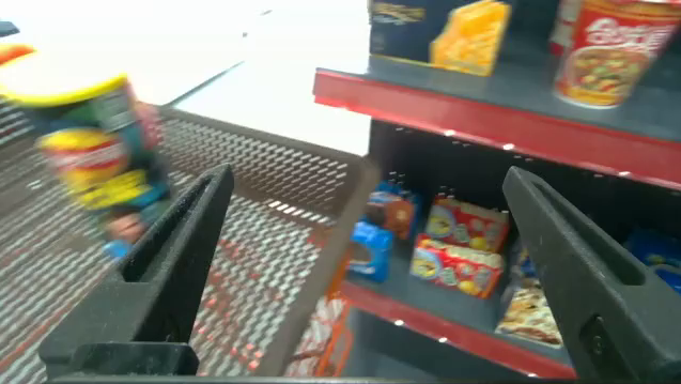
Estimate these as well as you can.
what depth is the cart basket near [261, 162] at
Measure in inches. 16.7
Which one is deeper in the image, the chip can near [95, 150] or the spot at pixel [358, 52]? spot at pixel [358, 52]
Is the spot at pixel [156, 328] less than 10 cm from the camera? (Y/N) Y.
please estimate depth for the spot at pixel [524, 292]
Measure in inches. 21.4
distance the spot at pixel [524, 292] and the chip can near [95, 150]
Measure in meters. 0.577
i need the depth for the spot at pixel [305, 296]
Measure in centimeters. 26.2
